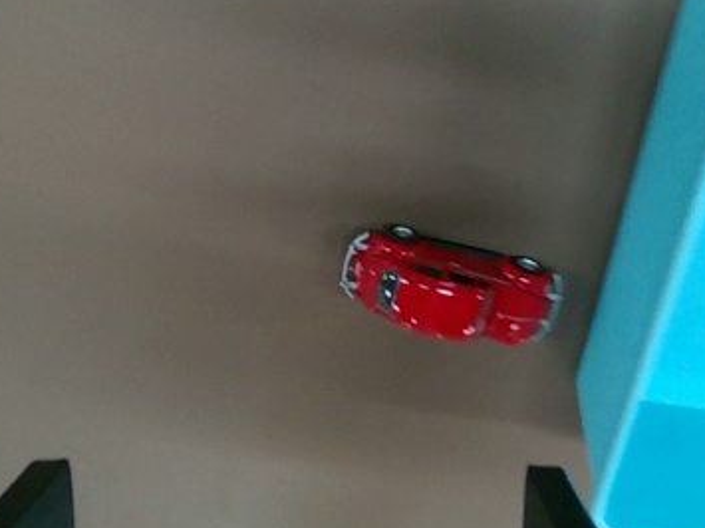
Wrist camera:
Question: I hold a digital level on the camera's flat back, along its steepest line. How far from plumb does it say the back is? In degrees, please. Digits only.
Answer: 62

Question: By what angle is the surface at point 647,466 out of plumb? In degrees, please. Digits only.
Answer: 0

